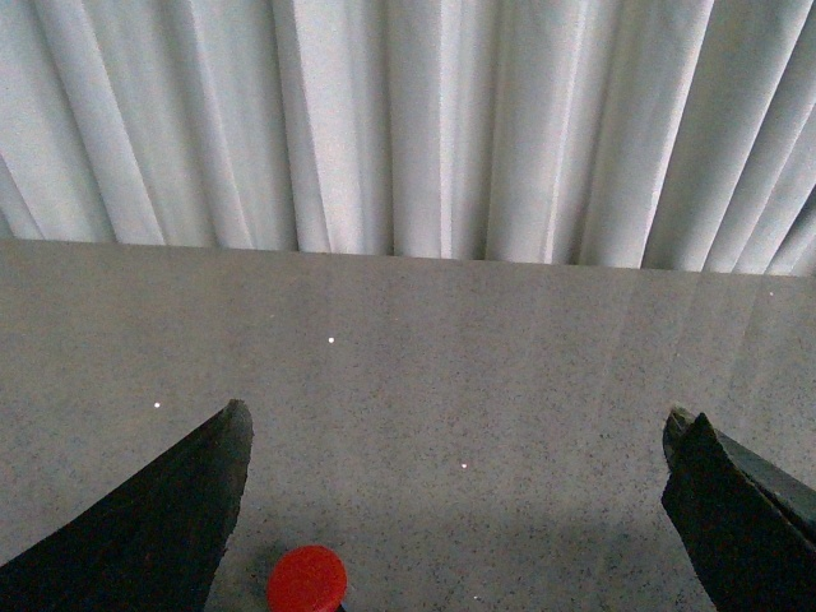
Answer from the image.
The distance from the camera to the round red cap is 24.6 cm.
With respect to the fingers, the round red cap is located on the left.
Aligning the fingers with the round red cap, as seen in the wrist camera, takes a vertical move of 16.7 cm down.
